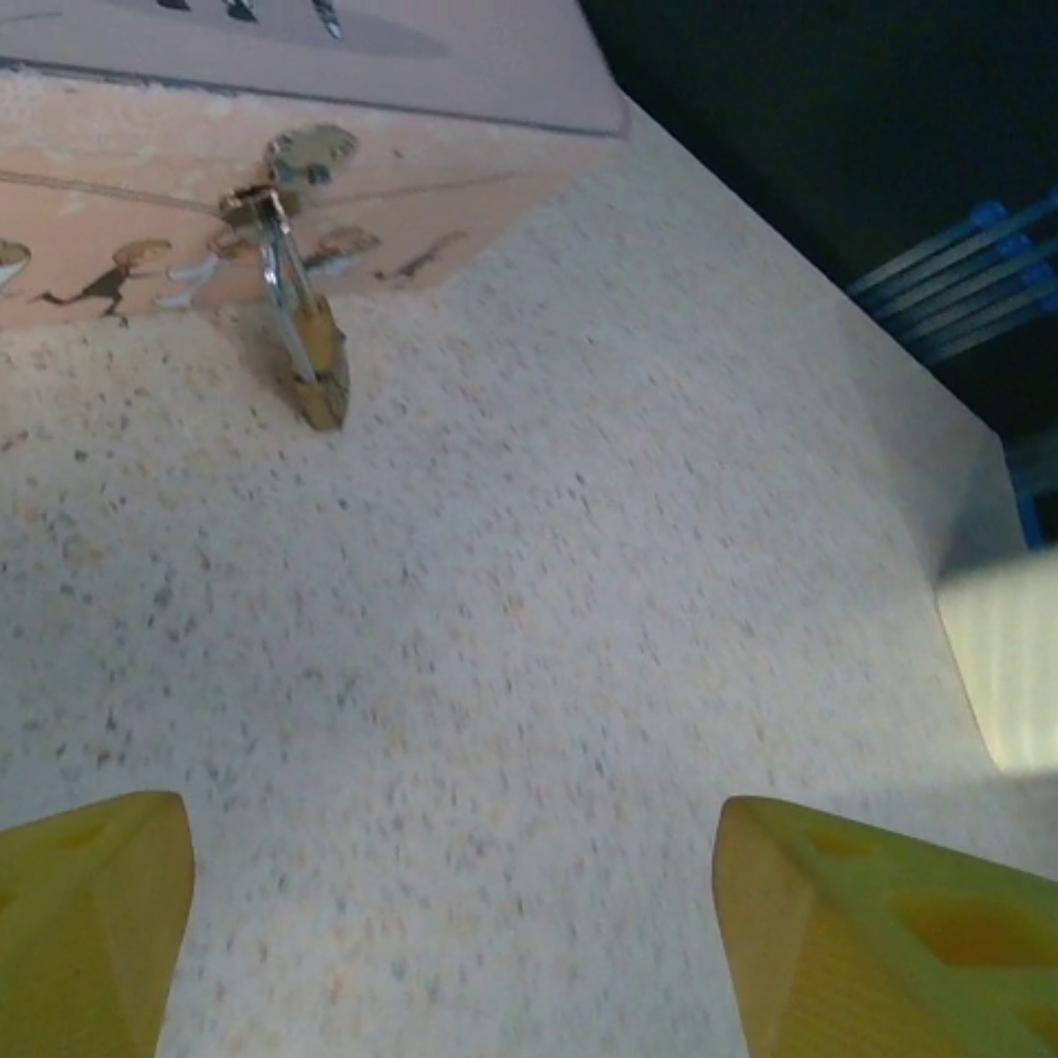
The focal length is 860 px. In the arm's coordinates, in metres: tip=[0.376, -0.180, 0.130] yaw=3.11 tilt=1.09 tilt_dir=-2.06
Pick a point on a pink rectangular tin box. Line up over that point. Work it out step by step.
Pink rectangular tin box: pixel (62, 210)
Going straight down, the gripper lands at: (73, 881)
Gap right in the image: about -0.043 m
Gap up in the image: about 0.116 m
Image right, in the arm's axes = (cos(yaw), sin(yaw)) = (cos(3.11), sin(3.11)) = (-1.000, 0.032)
Image up, in the arm's axes = (-sin(yaw), cos(yaw)) = (-0.032, -1.000)
Move = gap right * image right + gap up * image up = -0.043 * (-1.000, 0.032) + 0.116 * (-0.032, -1.000) = (0.039, -0.117) m
New position = tip + move = (0.376, -0.180) + (0.039, -0.117) = (0.415, -0.297) m
Length of the move = sqrt(0.039^2 + (-0.117)^2) = 0.123 m
Already lined up (within 0.02 m)? 0.123 >= 0.02, so no
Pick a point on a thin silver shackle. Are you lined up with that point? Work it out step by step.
Thin silver shackle: pixel (278, 278)
Going straight down, the gripper lands at: (73, 881)
Gap right in the image: about 0.007 m
Gap up in the image: about 0.130 m
Image right, in the arm's axes = (cos(yaw), sin(yaw)) = (cos(3.11), sin(3.11)) = (-1.000, 0.032)
Image up, in the arm's axes = (-sin(yaw), cos(yaw)) = (-0.032, -1.000)
Move = gap right * image right + gap up * image up = 0.007 * (-1.000, 0.032) + 0.130 * (-0.032, -1.000) = (-0.011, -0.130) m
New position = tip + move = (0.376, -0.180) + (-0.011, -0.130) = (0.365, -0.310) m
Length of the move = sqrt((-0.011)^2 + (-0.130)^2) = 0.130 m
Lined up (within 0.02 m)? 0.130 >= 0.02, so no
